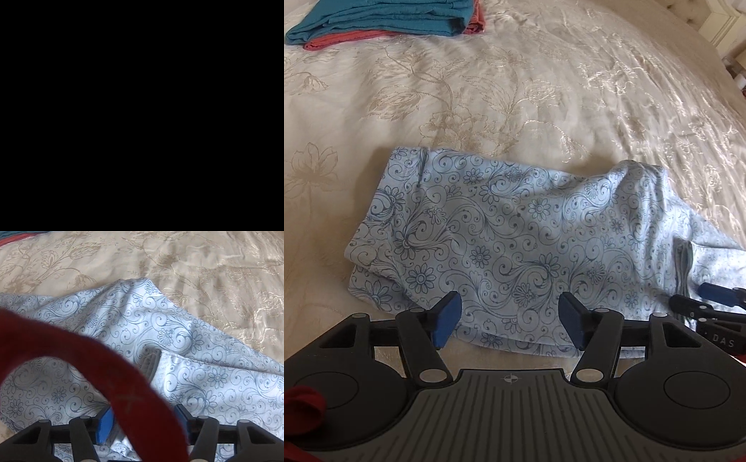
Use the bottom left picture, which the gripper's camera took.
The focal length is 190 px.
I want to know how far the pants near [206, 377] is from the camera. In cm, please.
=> Somewhere near 16.7 cm.
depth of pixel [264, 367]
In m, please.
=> That's 0.176 m.
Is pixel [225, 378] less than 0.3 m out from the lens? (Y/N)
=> Y
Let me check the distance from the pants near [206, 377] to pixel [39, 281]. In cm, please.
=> Close to 27.6 cm.
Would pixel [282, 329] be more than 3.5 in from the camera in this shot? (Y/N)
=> Y
